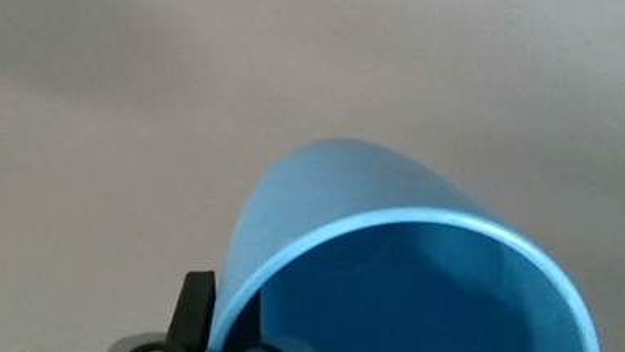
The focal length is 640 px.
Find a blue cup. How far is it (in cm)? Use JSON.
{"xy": [365, 256], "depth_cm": 22.3}
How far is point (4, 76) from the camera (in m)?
0.391
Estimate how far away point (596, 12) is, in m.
0.392
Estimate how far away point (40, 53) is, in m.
0.388
